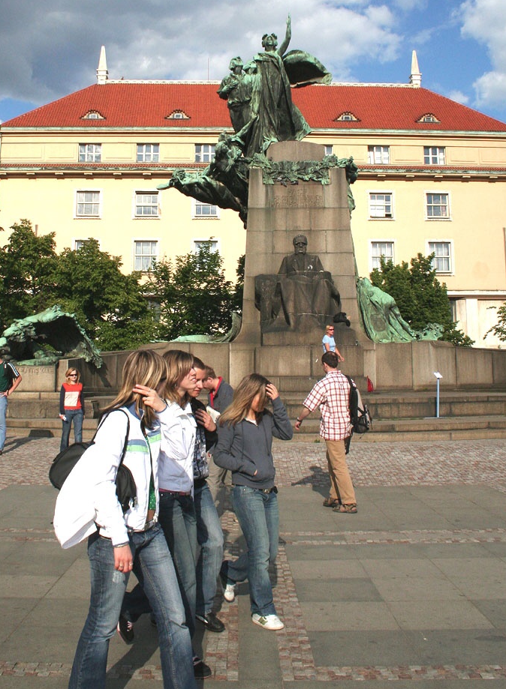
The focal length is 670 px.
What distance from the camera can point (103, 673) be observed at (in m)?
2.80

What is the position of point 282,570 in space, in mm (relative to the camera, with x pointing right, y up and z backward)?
(218, -1662, -4936)

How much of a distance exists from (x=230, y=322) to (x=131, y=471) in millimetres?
30378

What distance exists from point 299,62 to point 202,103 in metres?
39.4

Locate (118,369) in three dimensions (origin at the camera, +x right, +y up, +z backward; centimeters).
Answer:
(-330, -63, -1654)

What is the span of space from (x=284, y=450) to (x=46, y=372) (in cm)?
572

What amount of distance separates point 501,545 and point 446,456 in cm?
462

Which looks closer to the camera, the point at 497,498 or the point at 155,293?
the point at 497,498

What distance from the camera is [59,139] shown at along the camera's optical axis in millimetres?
50013

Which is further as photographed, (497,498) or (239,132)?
(239,132)

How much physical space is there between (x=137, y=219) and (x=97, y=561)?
4836 cm

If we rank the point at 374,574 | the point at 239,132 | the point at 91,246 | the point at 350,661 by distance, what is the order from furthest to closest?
the point at 91,246 > the point at 239,132 > the point at 374,574 > the point at 350,661

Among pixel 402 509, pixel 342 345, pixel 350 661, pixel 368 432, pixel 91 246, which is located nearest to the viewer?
pixel 350 661

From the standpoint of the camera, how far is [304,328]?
568 inches

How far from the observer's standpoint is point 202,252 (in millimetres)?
37668

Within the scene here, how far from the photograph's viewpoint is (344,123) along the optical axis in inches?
2089

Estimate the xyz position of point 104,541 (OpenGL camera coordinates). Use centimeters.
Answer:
(-61, -82, -278)

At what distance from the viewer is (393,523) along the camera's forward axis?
6.24 metres

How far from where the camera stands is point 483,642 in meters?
3.59

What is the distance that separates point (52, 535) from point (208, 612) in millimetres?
2500

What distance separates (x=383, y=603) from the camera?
164 inches

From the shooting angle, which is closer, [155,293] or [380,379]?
[380,379]

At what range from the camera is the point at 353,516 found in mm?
6589
